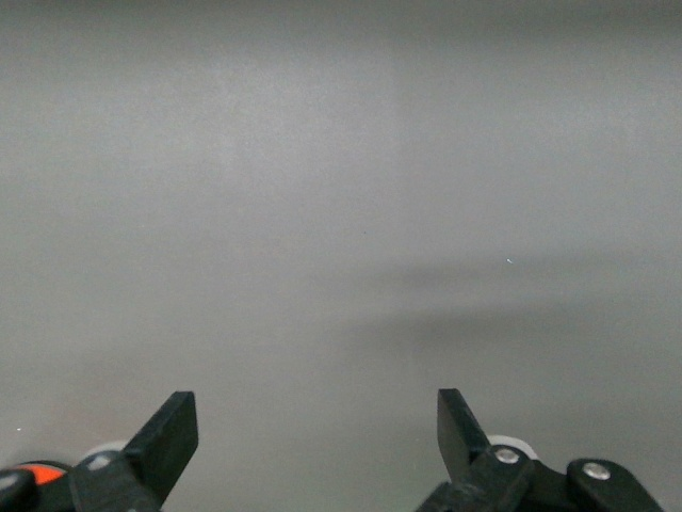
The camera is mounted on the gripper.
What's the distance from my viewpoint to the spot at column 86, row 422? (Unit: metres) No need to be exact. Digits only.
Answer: 0.58
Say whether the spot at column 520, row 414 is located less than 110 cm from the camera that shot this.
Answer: yes
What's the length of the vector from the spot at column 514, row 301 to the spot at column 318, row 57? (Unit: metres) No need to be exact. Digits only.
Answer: 0.39
